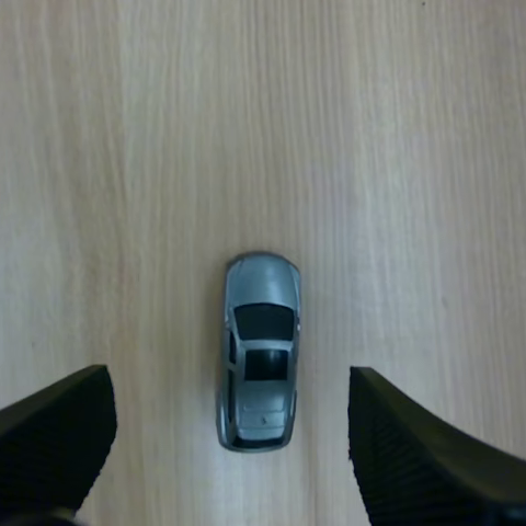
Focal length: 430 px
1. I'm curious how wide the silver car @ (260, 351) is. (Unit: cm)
2.4
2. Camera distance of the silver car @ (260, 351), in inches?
5.3
